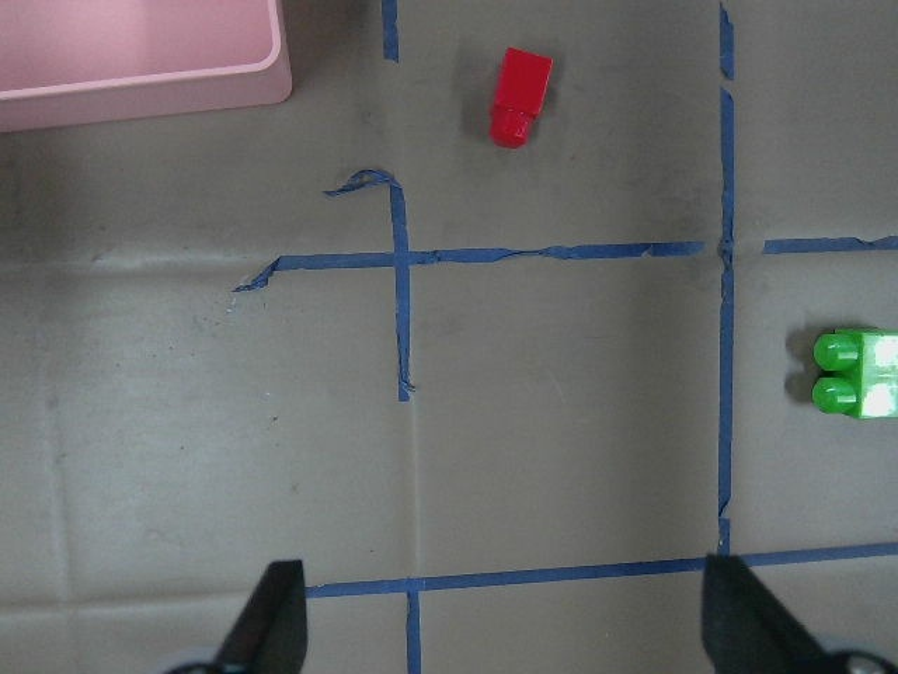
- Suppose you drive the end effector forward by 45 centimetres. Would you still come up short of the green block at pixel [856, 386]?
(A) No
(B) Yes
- A
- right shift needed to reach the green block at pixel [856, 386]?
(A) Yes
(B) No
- A
